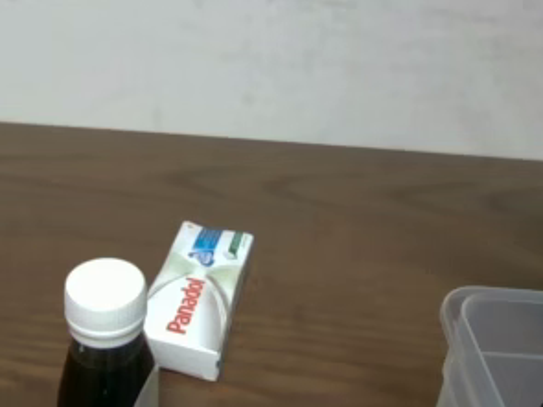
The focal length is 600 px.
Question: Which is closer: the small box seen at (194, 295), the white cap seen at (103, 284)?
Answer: The white cap.

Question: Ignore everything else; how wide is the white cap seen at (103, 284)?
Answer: About 2.9 centimeters.

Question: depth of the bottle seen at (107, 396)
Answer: About 22.3 centimeters.

